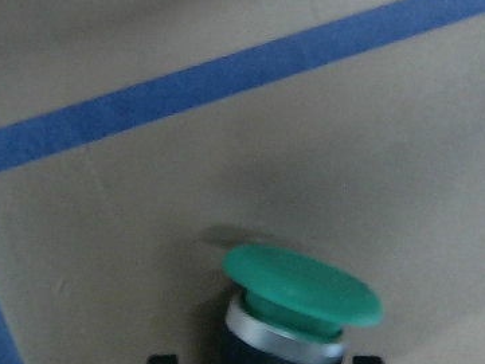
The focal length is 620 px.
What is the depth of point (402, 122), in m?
0.167
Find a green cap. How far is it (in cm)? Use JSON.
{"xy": [304, 296], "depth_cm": 13.3}
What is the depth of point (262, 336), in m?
0.136
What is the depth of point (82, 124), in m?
0.152
